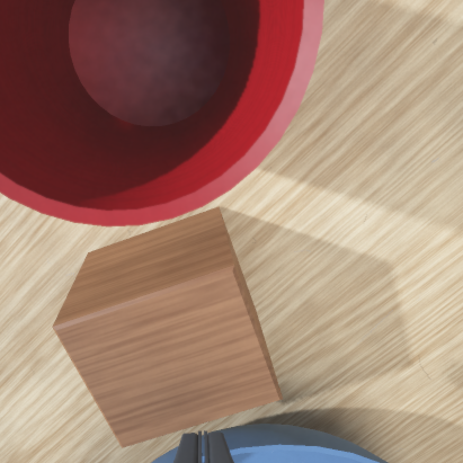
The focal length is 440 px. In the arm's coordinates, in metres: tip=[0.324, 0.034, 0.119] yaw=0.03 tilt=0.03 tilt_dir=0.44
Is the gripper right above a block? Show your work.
Block: at (167, 330)
Spot straight below the gripper: (198, 360)
Offset right in the image: about -0.010 m
Offset up in the image: about 0.012 m
Image right, in the arm's axes = (cos(yaw), sin(yaw)) = (cos(0.03), sin(0.03)) = (1.000, 0.030)
Image up, in the arm's axes = (-sin(yaw), cos(yaw)) = (-0.030, 1.000)
Move = offset right * image right + offset up * image up = -0.010 * (1.000, 0.030) + 0.012 * (-0.030, 1.000) = (-0.010, 0.012) m
Target = tip + move = (0.324, 0.034) + (-0.010, 0.012) = (0.314, 0.046) m
Distance to move = sqrt((-0.010)^2 + 0.012^2) = 0.016 m
Lined up (within 0.02 m)? 0.016 < 0.02, so yes
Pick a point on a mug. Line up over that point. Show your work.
Mug: at (104, 78)
Spot straight below the gripper: (198, 360)
Offset right in the image: about -0.031 m
Offset up in the image: about 0.088 m
Image right, in the arm's axes = (cos(yaw), sin(yaw)) = (cos(0.03), sin(0.03)) = (1.000, 0.030)
Image up, in the arm's axes = (-sin(yaw), cos(yaw)) = (-0.030, 1.000)
Move = offset right * image right + offset up * image up = -0.031 * (1.000, 0.030) + 0.088 * (-0.030, 1.000) = (-0.034, 0.087) m
Target = tip + move = (0.324, 0.034) + (-0.034, 0.087) = (0.290, 0.121) m
Distance to move = sqrt((-0.034)^2 + 0.087^2) = 0.093 m
Lined up already (within 0.02 m)? 0.093 >= 0.02, so no
